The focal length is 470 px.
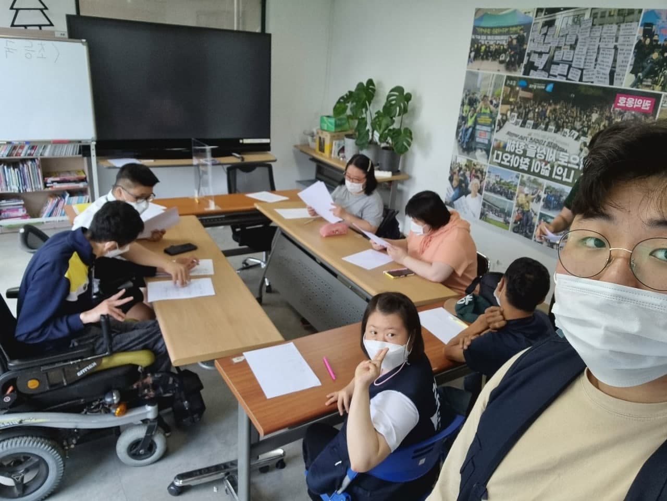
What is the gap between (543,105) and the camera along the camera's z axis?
3.44 metres

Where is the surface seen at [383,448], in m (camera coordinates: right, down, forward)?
(0.13, 0.51, 1.19)

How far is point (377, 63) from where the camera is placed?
16.7 feet

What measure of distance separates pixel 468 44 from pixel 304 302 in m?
2.66

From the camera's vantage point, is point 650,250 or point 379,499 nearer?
point 650,250

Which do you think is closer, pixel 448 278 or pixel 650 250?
pixel 650 250

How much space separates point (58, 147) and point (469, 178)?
3.83 m

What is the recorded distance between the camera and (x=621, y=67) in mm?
2971

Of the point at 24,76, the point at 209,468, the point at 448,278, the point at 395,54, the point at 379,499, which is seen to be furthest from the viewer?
the point at 395,54

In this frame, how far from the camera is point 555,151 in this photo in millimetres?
3408

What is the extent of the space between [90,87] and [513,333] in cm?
419

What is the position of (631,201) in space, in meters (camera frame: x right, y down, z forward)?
(0.40, -0.07, 0.63)

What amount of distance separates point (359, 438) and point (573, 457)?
607 mm

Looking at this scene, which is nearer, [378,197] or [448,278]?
[448,278]

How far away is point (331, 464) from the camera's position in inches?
53.4

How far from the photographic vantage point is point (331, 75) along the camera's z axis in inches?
228

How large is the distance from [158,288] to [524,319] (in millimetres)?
1600

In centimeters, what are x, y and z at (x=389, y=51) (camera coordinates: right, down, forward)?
(59, -208, 488)

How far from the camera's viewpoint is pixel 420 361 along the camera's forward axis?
1.41m

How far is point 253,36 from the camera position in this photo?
4805 mm

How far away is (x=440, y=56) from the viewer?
14.1 feet

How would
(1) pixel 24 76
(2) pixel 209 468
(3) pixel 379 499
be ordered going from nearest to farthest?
(3) pixel 379 499 < (2) pixel 209 468 < (1) pixel 24 76

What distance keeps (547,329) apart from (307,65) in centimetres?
477
